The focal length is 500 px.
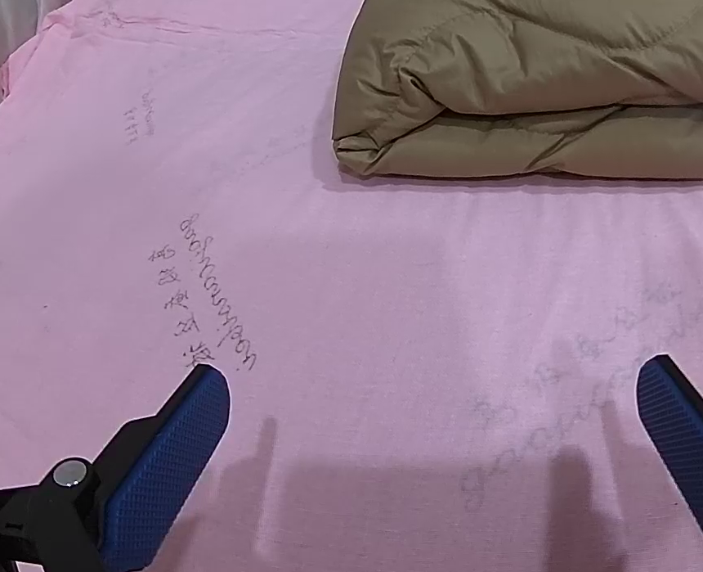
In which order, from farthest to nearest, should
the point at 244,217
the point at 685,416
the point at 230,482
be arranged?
the point at 244,217 > the point at 230,482 > the point at 685,416

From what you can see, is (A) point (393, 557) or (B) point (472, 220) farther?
(B) point (472, 220)

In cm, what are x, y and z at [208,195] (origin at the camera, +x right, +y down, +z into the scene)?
(-7.8, -4.7, 26.3)

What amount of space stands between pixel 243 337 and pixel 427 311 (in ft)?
0.230

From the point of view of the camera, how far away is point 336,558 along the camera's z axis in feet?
0.414

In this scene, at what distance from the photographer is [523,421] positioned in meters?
0.141

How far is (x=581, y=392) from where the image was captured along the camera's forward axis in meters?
0.141

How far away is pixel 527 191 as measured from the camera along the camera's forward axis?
0.209 m

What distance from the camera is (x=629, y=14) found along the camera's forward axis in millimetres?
160

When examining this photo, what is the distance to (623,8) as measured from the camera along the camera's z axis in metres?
0.162

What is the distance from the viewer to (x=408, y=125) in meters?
0.213

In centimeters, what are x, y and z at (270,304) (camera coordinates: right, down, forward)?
(-3.2, 0.8, 19.8)

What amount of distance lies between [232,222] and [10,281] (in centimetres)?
15.0

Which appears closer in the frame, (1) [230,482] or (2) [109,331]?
(1) [230,482]

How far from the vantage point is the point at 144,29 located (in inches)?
17.35

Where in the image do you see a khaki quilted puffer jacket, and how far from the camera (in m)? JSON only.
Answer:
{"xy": [586, 29], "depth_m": 0.166}

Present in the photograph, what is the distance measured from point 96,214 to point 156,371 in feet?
0.459

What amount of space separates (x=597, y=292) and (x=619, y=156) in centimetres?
6.6
